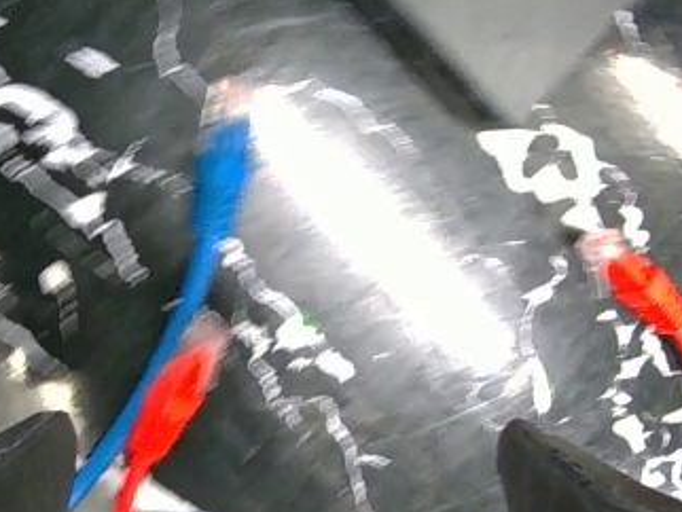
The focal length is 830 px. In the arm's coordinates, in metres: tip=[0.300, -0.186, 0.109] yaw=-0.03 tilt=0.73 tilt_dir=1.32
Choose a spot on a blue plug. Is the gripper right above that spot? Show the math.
Blue plug: pixel (225, 163)
Where the gripper would land: (224, 351)
Gap right in the picture ≈ -0.002 m
Gap up in the picture ≈ 0.054 m
Picture right, in the arm's axes = (cos(yaw), sin(yaw)) = (cos(-0.03), sin(-0.03)) = (1.000, -0.030)
Picture up, in the arm's axes = (-sin(yaw), cos(yaw)) = (0.030, 1.000)
Move = gap right × picture right + gap up × picture up = -0.002 × (1.000, -0.030) + 0.054 × (0.030, 1.000) = (0.000, 0.054) m
Goal = tip + move = (0.300, -0.186) + (0.000, 0.054) = (0.300, -0.132) m
Length of the move = √(0.000² + 0.054²) = 0.054 m
Lined up (within 0.02 m)? 0.054 ≥ 0.02, so no
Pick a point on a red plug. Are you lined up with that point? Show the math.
Red plug: pixel (178, 405)
Where the gripper would land: (224, 351)
Gap right in the picture ≈ -0.015 m
Gap up in the picture ≈ -0.014 m
Picture right, in the arm's axes = (cos(yaw), sin(yaw)) = (cos(-0.03), sin(-0.03)) = (1.000, -0.030)
Picture up, in the arm's axes = (-sin(yaw), cos(yaw)) = (0.030, 1.000)
Move = gap right × picture right + gap up × picture up = -0.015 × (1.000, -0.030) + (-0.014) × (0.030, 1.000) = (-0.015, -0.014) m
Goal = tip + move = (0.300, -0.186) + (-0.015, -0.014) = (0.285, -0.200) m
Length of the move = √((-0.015)² + (-0.014)²) = 0.021 m
Lined up (within 0.02 m)? 0.021 ≥ 0.02, so no
